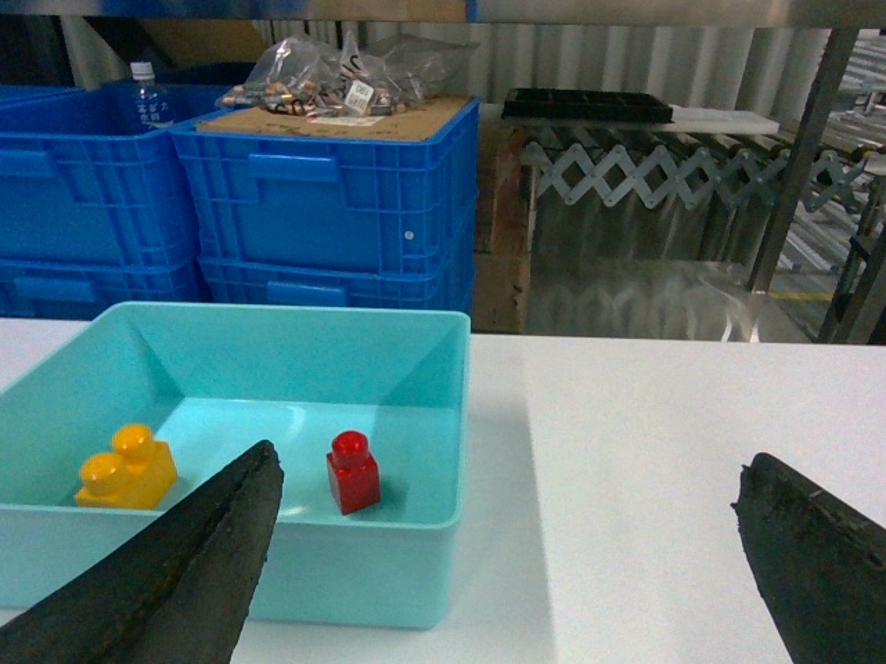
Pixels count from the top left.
(1) need to line the fingers up with the red block, which way, left or right? Tell me briefly.
Solution: Confirmed: left.
(2) How much more forward travel do the fingers need to be level with the red block? Answer in a sentence.
Solution: It's 21.8 centimetres.
